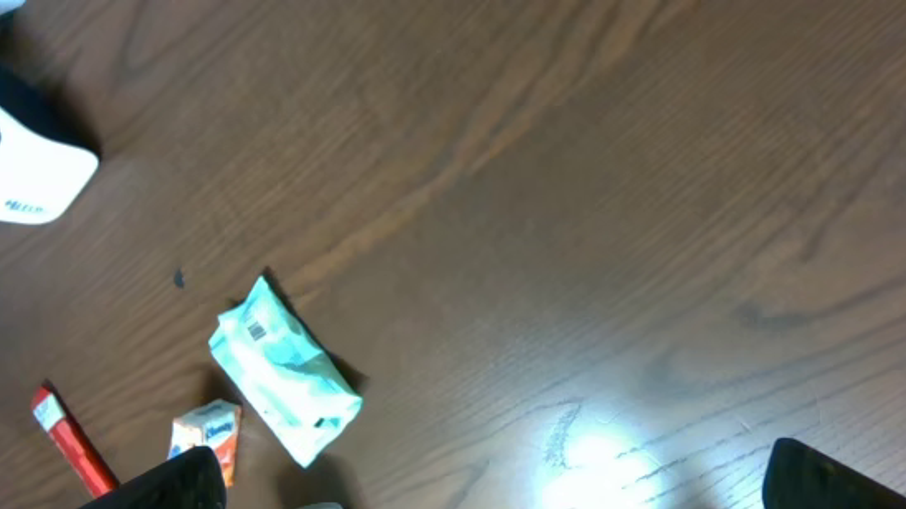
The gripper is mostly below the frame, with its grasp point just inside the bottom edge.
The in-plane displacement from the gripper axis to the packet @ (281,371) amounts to 16 centimetres to the left and 15 centimetres down.
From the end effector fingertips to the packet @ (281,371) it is 35 centimetres.
